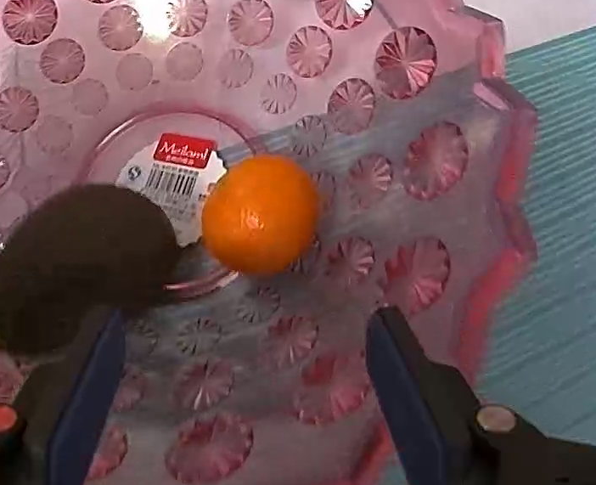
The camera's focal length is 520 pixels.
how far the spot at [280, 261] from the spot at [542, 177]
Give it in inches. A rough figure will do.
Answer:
5 in
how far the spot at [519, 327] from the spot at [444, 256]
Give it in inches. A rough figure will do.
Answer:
3 in
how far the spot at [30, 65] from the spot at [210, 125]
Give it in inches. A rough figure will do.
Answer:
4 in
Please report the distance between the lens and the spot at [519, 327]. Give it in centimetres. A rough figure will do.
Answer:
20 cm
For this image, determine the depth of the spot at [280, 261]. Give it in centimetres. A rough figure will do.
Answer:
18 cm
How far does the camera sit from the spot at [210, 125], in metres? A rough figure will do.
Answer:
0.24 m
